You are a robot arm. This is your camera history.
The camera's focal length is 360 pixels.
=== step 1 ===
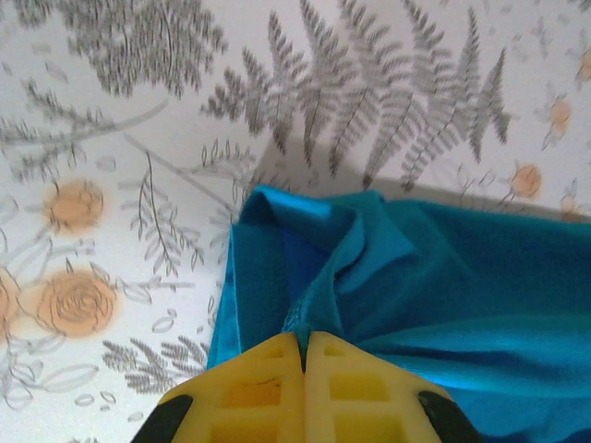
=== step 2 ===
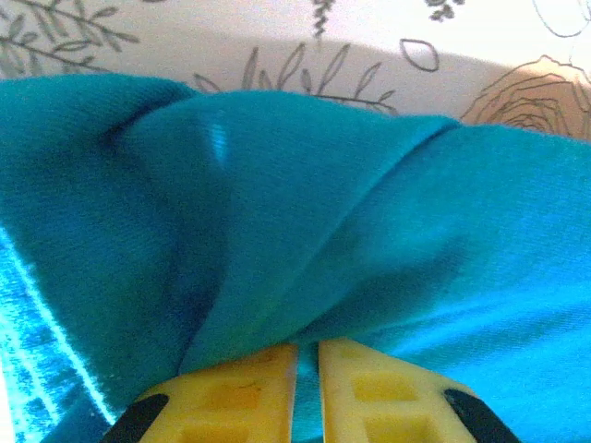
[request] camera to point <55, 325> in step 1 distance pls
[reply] I'd estimate 14.2 centimetres.
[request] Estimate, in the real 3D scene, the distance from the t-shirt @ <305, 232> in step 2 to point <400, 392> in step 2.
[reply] 3.6 centimetres
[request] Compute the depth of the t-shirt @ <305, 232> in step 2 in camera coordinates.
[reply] About 6.5 centimetres from the camera.
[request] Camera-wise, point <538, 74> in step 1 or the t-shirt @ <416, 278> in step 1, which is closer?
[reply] That's the t-shirt @ <416, 278> in step 1.
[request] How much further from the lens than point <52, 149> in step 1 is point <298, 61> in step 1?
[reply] I'd say 2.3 centimetres.
